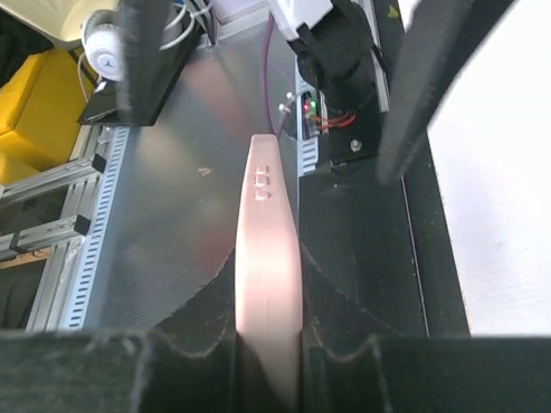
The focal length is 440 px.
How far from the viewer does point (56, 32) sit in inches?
87.88

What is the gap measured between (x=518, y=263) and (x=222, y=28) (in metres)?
0.658

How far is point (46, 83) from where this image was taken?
7.631 feet

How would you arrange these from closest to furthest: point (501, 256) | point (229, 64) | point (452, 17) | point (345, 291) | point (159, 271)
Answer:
point (452, 17), point (501, 256), point (345, 291), point (159, 271), point (229, 64)

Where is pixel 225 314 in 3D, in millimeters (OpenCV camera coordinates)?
(-10, 21, 87)

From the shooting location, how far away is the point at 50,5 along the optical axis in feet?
7.271

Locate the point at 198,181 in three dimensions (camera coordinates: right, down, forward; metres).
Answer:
(-0.115, -0.038, 0.653)

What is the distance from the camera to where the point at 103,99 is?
838mm

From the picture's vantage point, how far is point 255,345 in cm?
7.8

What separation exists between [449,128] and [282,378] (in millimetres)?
485

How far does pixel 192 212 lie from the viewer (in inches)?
24.65

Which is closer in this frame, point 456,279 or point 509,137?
point 456,279

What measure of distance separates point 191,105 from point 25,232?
0.368 m

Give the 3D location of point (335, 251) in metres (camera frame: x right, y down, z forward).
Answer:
(0.067, 0.050, 0.490)

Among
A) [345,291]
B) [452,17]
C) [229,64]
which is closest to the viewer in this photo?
[452,17]

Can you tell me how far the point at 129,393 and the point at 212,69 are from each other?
79.5 cm

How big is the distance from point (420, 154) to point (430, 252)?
123 mm

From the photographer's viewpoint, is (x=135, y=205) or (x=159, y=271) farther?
(x=135, y=205)

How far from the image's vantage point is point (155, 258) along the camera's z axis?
61.6 cm

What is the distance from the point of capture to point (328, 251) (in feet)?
1.622

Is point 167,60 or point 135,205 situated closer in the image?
point 135,205

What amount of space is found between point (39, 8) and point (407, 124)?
8.430 feet

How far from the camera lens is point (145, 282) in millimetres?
602
